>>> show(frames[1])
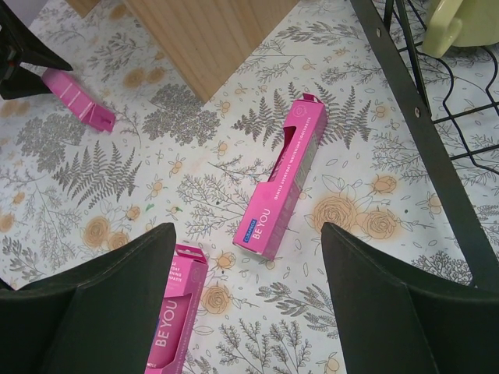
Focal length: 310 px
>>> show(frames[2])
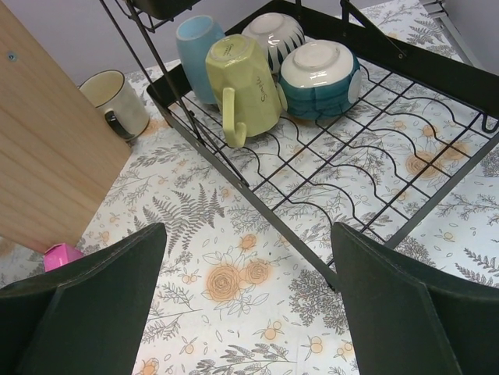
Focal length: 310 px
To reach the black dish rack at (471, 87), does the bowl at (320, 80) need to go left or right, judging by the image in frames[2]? right
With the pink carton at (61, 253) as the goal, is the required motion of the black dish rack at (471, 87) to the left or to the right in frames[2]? left
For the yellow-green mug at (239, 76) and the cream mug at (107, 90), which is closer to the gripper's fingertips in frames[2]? yellow-green mug
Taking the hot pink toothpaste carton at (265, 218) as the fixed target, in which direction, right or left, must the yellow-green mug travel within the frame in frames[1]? left
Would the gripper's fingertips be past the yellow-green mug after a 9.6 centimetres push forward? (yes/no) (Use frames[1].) No.
